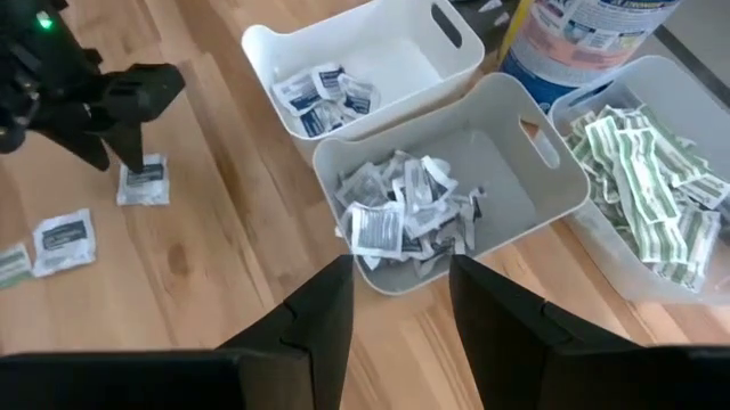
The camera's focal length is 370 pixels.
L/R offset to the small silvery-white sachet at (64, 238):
left by 299 millimeters
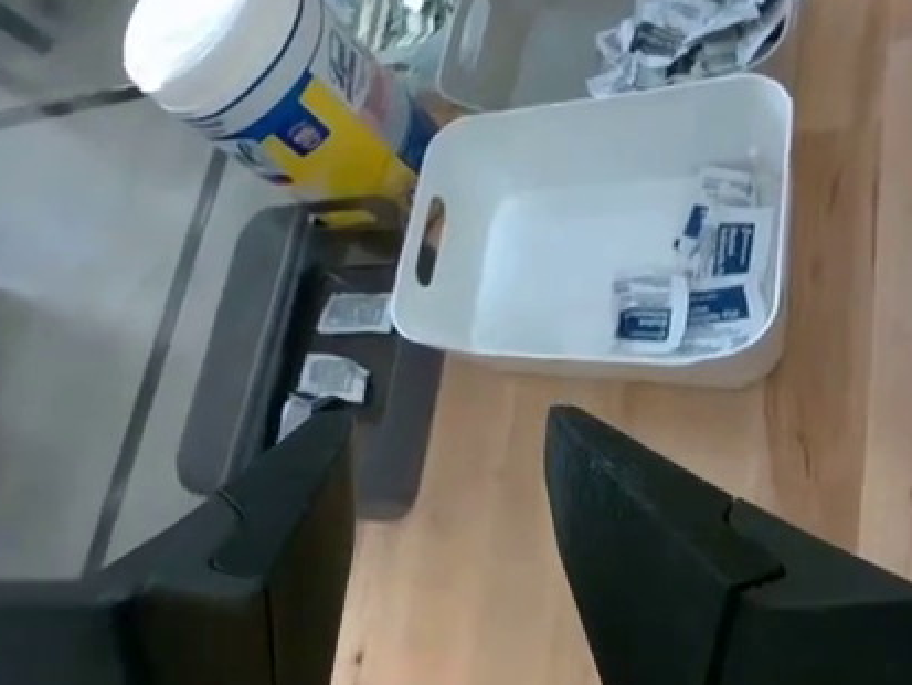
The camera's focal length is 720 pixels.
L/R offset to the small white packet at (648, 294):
right by 128 millimeters
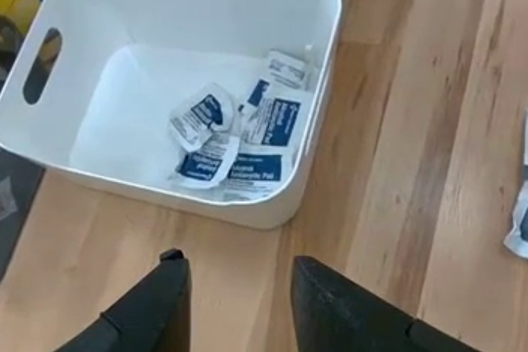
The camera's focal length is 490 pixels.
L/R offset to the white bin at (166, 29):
left by 37 millimeters
